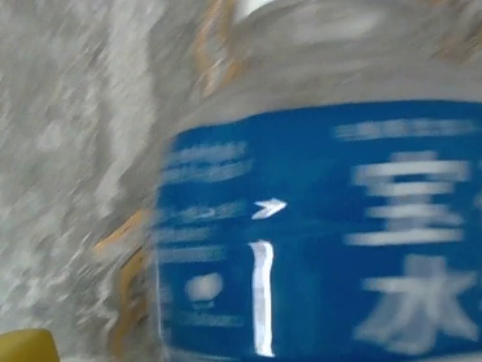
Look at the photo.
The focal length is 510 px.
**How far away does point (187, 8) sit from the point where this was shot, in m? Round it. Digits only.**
0.12

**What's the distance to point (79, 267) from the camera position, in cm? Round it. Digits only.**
12

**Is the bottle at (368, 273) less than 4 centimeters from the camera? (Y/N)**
N

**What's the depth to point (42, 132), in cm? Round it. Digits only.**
12

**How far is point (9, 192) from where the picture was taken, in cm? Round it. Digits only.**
12

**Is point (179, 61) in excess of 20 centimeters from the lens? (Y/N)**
N

